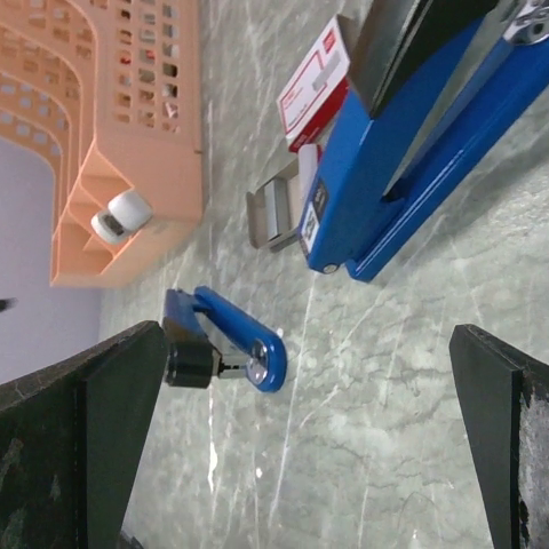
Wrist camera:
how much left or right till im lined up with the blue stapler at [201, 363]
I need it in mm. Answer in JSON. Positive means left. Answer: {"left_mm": 65}
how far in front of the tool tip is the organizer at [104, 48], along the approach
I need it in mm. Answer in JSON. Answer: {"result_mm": 330}
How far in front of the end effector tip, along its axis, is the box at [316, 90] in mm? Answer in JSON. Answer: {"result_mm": 166}
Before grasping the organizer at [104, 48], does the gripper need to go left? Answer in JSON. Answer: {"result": true}
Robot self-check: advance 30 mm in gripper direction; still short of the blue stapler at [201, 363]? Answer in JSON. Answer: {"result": true}
